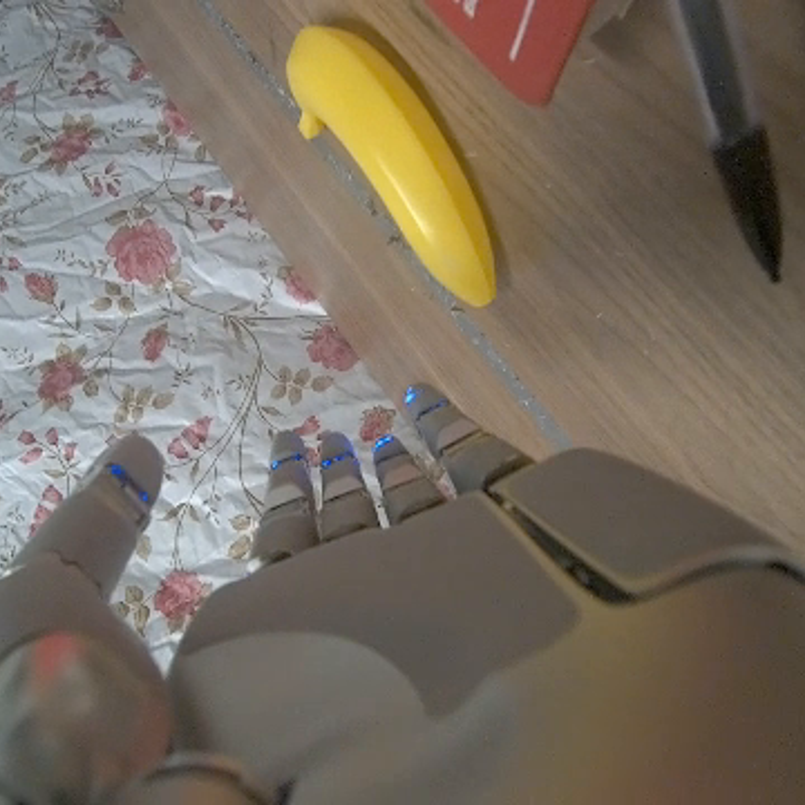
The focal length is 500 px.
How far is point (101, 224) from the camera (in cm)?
63.5
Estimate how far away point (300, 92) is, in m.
0.251
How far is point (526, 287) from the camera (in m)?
0.232
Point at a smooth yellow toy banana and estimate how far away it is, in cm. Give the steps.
Position in the image: (356, 99)
Edge pixels: (295, 42), (493, 258)
Size in the image = √((493 − 295)² + (258 − 42)²) = 293 px
Physical size ≈ 13.4 cm
Depth = focal length × physical size ÷ size in the image = 500 × 13.4 ÷ 293 = 22.9 cm
